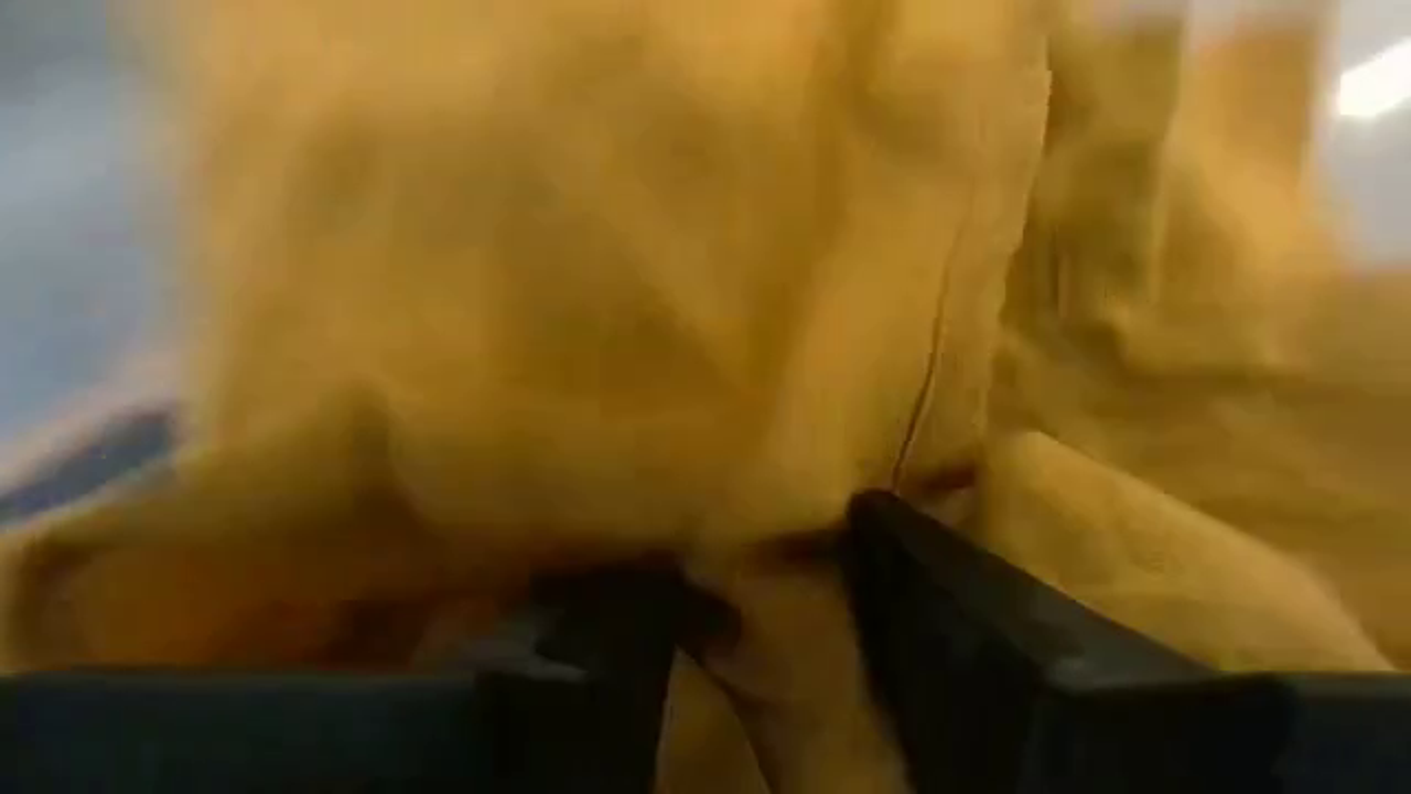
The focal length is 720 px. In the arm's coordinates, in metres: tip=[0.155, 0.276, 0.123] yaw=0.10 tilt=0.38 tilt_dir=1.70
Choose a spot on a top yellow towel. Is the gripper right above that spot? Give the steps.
Top yellow towel: at (759, 561)
Going straight down, the gripper lands at: (776, 527)
Offset right in the image ~ -0.003 m
Offset up in the image ~ -0.002 m
Image right, in the arm's axes = (cos(yaw), sin(yaw)) = (cos(0.10), sin(0.10)) = (0.995, 0.100)
Image up, in the arm's axes = (-sin(yaw), cos(yaw)) = (-0.100, 0.995)
Move = offset right * image right + offset up * image up = -0.003 * (0.995, 0.100) + (-0.002) * (-0.100, 0.995) = (-0.003, -0.002) m
Target = tip + move = (0.155, 0.276) + (-0.003, -0.002) = (0.152, 0.274) m
Distance to move = sqrt((-0.003)**2 + (-0.002)**2) = 0.004 m
Lined up (within 0.02 m)? 0.004 < 0.02, so yes
